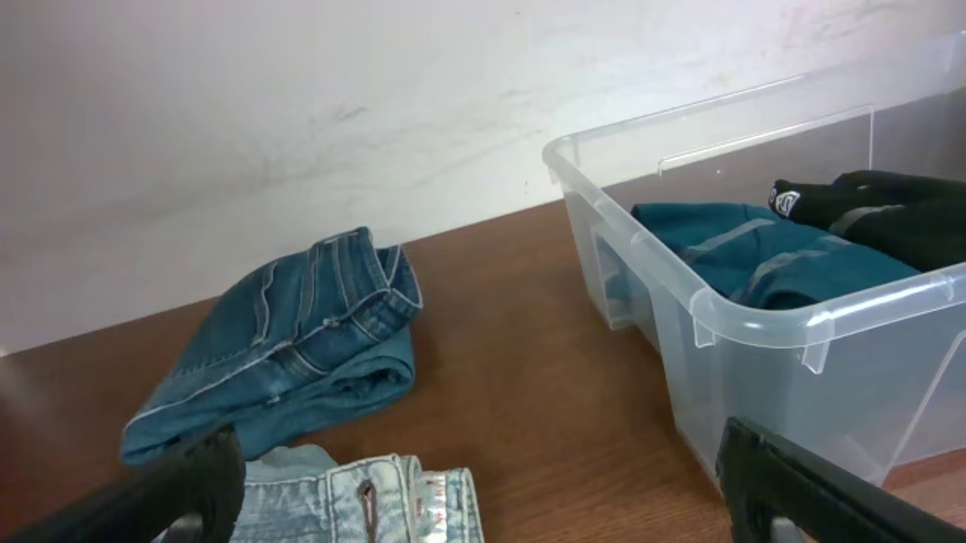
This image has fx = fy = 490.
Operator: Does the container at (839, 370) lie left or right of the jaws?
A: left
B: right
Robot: B
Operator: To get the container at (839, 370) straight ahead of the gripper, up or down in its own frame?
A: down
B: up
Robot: A
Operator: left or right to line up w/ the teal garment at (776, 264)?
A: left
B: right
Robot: B
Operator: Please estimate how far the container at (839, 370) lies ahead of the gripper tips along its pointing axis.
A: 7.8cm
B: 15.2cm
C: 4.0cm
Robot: A
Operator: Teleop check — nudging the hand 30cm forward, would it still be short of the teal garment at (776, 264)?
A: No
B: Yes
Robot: A
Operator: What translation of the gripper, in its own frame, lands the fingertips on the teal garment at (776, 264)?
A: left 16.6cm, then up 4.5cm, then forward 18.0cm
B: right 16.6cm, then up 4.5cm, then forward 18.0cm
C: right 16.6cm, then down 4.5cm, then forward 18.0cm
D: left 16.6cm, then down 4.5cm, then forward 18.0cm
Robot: C
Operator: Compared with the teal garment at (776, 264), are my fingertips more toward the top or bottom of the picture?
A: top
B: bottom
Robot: B
